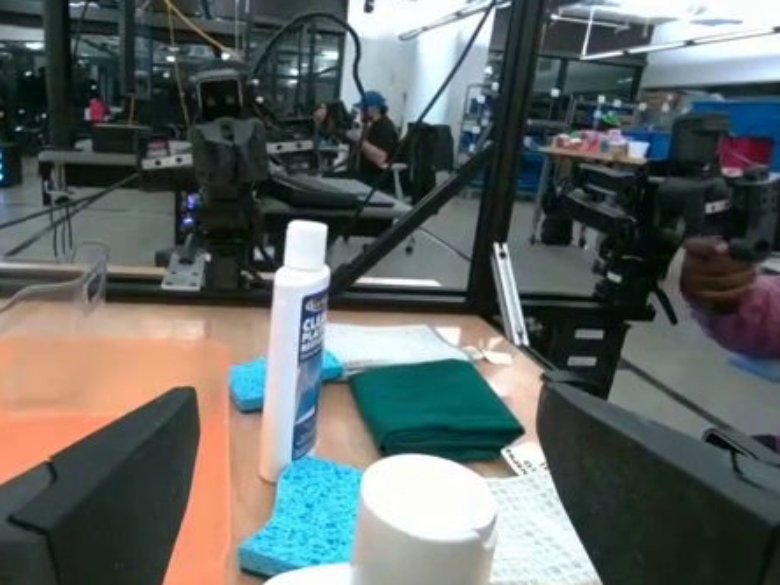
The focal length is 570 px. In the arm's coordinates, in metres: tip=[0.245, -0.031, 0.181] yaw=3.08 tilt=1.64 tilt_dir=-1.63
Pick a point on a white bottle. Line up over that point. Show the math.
White bottle: pixel (422, 512)
Spot straight below the gripper: (357, 475)
Offset right in the picture ≈ 0.012 m
Offset up in the picture ≈ -0.009 m
Picture right, in the arm's axes = (cos(yaw), sin(yaw)) = (cos(3.08), sin(3.08)) = (-0.998, 0.062)
Picture up, in the arm's axes = (-sin(yaw), cos(yaw)) = (-0.062, -0.998)
Move = offset right · picture right + offset up · picture up = 0.012 · (-0.998, 0.062) + (-0.009) · (-0.062, -0.998) = (-0.011, 0.010) m
Goal = tip + move = (0.245, -0.031) + (-0.011, 0.010) = (0.234, -0.021) m
Length of the move = √((-0.011)² + 0.010²) = 0.015 m
Lined up before the move (within 0.02 m)? 0.015 < 0.02, so yes
